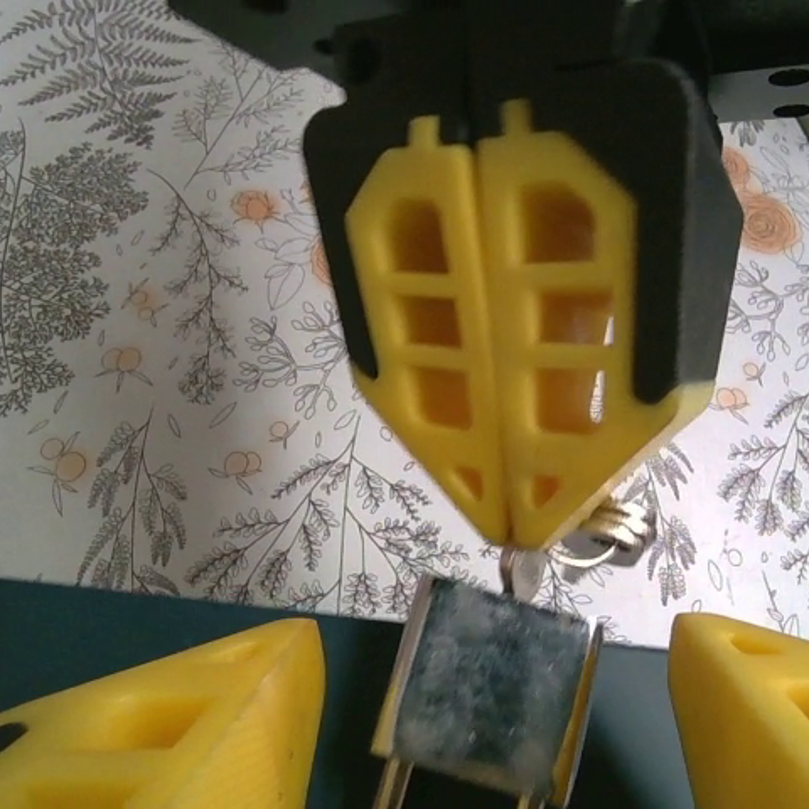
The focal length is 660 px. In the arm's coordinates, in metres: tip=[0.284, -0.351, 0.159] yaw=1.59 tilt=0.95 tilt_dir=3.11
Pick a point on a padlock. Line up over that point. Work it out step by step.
Padlock: at (482, 698)
Going straight down, the gripper lands at: (496, 647)
Offset right in the picture ≈ -0.001 m
Offset up in the picture ≈ -0.007 m
Picture right, in the arm's axes = (cos(yaw), sin(yaw)) = (cos(1.59), sin(1.59)) = (-0.019, 1.000)
Picture up, in the arm's axes = (-sin(yaw), cos(yaw)) = (-1.000, -0.019)
Move = offset right · picture right + offset up · picture up = -0.001 · (-0.019, 1.000) + (-0.007) · (-1.000, -0.019) = (0.007, -0.001) m
Target = tip + move = (0.284, -0.351) + (0.007, -0.001) = (0.291, -0.352) m
Length of the move = √(0.007² + (-0.001)²) = 0.007 m
Already lined up (within 0.02 m)? 0.007 < 0.02, so yes
